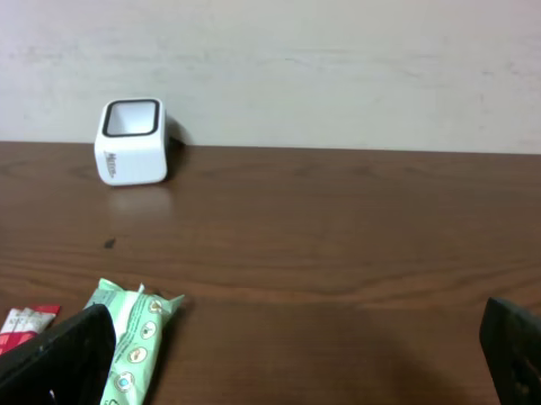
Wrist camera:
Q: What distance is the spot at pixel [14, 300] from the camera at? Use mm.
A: Depth: 329 millimeters.
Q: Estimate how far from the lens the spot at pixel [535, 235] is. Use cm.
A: It's roughly 39.5 centimeters from the lens.
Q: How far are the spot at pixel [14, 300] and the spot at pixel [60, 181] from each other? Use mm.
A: 233 millimeters or so.
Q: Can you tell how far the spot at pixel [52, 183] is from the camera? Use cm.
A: Looks like 51.4 centimeters.
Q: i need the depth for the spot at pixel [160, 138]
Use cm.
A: 48.6 centimeters.
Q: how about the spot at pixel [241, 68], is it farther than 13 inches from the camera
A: Yes
